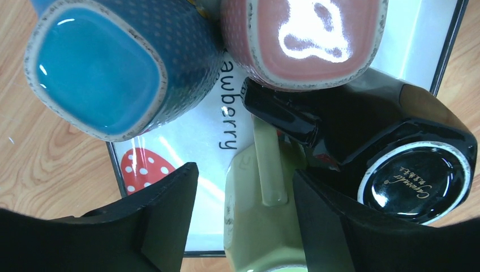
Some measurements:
how far in front of the tool tip is the strawberry-print tray at (205, 137), along the approach
a) 5.9 cm b) 3.4 cm c) 2.0 cm d) 1.1 cm
a
Determine whether the blue mug at (124, 56) is within 20 cm of the end-effector fingertips.
a) No b) Yes
b
Robot, how far are your fingertips from the black mug at (389, 144)?
a) 5.1 cm b) 8.0 cm c) 3.3 cm
b
Camera view: the strawberry-print tray at (205, 137) left or right of the gripper?
a) left b) right
a
